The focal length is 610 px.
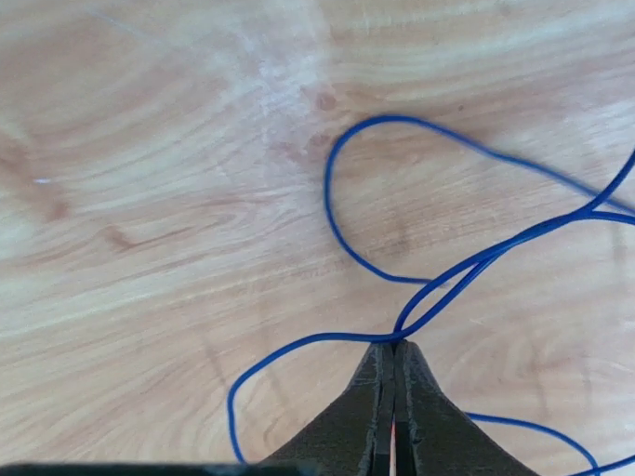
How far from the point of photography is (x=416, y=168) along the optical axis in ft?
0.579

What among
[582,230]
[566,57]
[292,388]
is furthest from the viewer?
[292,388]

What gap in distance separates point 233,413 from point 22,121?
11.7 centimetres

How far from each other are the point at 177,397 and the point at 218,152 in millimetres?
95

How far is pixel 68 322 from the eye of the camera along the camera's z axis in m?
0.212

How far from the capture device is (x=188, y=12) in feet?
0.542

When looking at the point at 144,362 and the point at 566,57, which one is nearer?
the point at 566,57

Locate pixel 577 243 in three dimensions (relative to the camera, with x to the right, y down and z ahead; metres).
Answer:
(0.082, 0.001, 0.181)

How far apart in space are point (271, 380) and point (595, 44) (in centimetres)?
14.9

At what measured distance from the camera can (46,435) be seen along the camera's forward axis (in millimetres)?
237

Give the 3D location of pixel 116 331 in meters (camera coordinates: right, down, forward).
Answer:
(-0.067, 0.032, 0.212)

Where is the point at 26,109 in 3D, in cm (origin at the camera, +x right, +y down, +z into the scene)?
(-8.0, -3.5, 18.1)

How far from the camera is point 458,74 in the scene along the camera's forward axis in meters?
0.164

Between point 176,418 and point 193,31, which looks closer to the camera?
point 193,31

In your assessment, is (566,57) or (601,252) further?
(601,252)

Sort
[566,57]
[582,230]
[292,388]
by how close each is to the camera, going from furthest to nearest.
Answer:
[292,388] > [582,230] > [566,57]

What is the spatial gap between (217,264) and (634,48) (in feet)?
0.450

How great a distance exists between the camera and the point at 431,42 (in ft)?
0.528

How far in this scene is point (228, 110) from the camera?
0.175m

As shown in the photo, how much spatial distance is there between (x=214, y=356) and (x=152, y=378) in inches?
0.99

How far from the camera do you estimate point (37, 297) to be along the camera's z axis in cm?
20.9

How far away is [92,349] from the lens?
0.217 meters

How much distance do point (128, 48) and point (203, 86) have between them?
2.1cm
